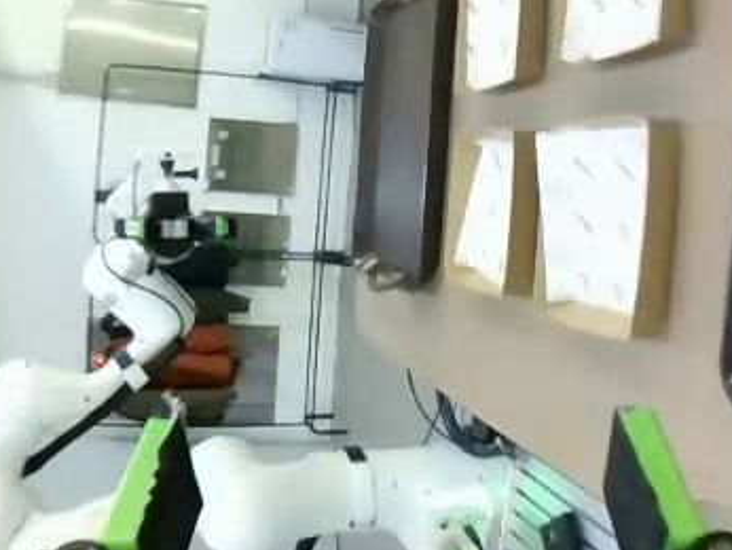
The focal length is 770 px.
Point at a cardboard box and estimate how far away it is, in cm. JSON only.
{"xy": [515, 221], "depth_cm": 64.0}
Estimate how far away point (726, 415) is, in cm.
41.0
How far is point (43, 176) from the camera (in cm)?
410.7
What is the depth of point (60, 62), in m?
4.107
